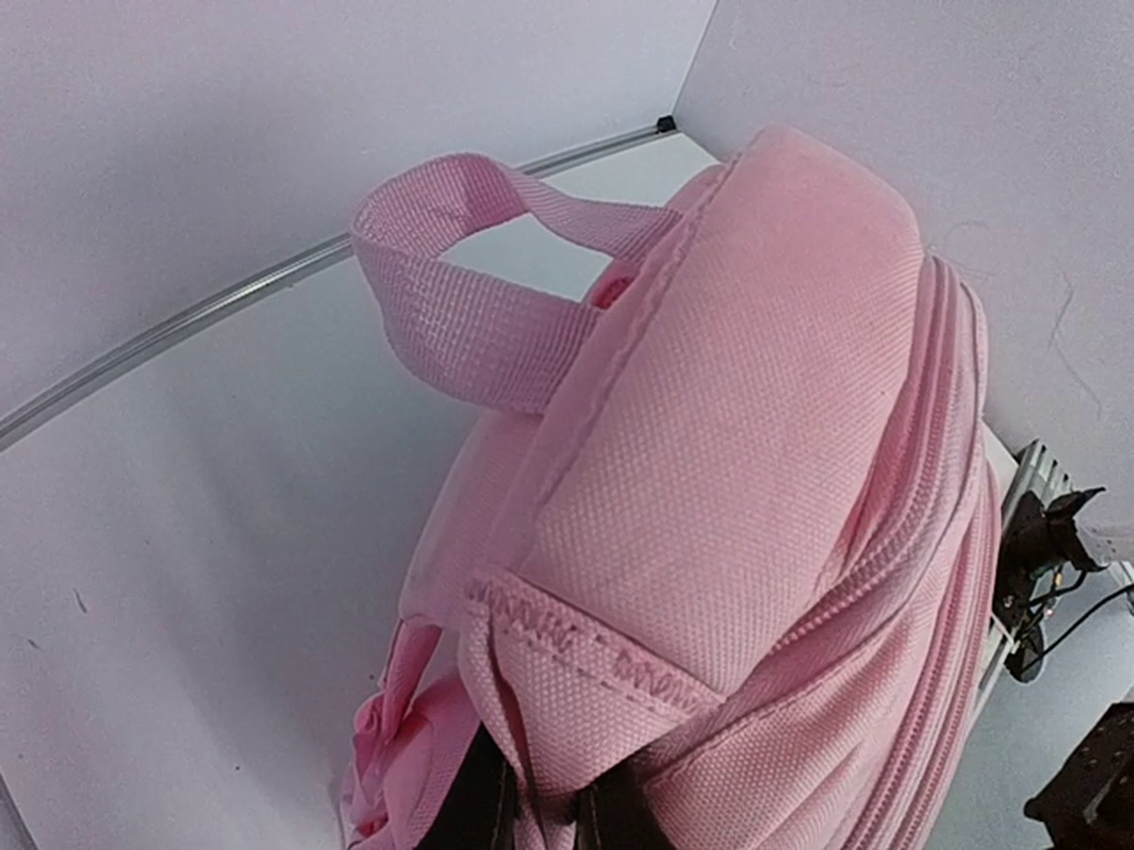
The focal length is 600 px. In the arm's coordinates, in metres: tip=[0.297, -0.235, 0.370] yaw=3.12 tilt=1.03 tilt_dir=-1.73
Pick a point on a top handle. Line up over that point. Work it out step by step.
Top handle: pixel (470, 293)
Spot straight below the gripper: (553, 719)
Gap right in the image ≈ -0.021 m
Gap up in the image ≈ 0.072 m
Image right, in the arm's axes = (cos(yaw), sin(yaw)) = (cos(3.12), sin(3.12)) = (-1.000, 0.022)
Image up, in the arm's axes = (-sin(yaw), cos(yaw)) = (-0.022, -1.000)
Move = gap right · image right + gap up · image up = -0.021 · (-1.000, 0.022) + 0.072 · (-0.022, -1.000) = (0.019, -0.072) m
New position = tip + move = (0.297, -0.235) + (0.019, -0.072) = (0.316, -0.307) m
Distance to move = √(0.019² + (-0.072)²) = 0.074 m
Already lined up (within 0.02 m)? 0.074 ≥ 0.02, so no
